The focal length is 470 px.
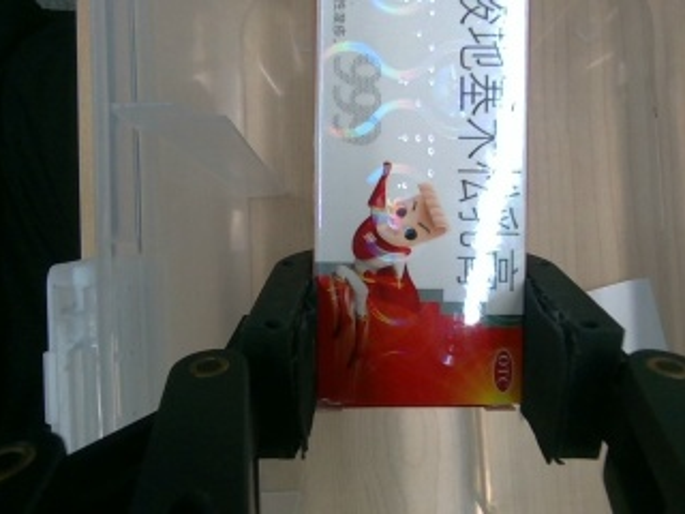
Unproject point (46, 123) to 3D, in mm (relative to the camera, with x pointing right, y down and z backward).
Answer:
(-151, -68, -245)

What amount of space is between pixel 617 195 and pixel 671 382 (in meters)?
0.15

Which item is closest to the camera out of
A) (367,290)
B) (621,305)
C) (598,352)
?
(598,352)

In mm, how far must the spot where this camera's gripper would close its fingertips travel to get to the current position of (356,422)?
96

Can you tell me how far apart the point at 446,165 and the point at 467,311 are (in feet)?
0.09

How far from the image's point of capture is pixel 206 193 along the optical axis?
192 millimetres

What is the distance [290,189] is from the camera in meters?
0.19

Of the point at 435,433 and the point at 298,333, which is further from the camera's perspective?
the point at 435,433

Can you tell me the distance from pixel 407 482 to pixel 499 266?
0.437 feet

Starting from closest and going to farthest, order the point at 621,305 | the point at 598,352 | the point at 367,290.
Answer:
the point at 598,352 → the point at 367,290 → the point at 621,305

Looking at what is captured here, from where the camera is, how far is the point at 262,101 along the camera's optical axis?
0.19m

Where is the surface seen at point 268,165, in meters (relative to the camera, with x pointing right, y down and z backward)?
(-0.030, -0.037, -0.190)

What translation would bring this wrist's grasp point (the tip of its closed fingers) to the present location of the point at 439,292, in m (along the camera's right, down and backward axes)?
(0.003, -0.002, 0.023)

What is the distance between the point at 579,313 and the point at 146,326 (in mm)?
167

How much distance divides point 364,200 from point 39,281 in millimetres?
221

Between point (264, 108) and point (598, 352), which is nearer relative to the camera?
point (598, 352)

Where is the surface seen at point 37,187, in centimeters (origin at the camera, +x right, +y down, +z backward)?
(-15.4, -3.5, -24.3)

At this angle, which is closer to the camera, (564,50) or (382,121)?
(382,121)

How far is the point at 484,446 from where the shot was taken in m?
0.19

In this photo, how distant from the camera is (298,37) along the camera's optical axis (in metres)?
0.19

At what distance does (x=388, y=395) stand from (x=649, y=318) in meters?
0.15

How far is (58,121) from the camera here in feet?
0.80

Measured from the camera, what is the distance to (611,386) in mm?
71

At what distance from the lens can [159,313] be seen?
7.53 inches

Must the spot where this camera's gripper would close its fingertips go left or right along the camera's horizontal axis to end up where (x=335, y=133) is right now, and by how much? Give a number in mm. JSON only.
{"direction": "left", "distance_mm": 17}

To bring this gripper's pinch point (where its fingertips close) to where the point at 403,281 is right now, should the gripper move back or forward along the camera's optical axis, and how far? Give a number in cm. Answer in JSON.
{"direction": "back", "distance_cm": 2.2}

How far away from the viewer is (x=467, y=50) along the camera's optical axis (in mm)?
87
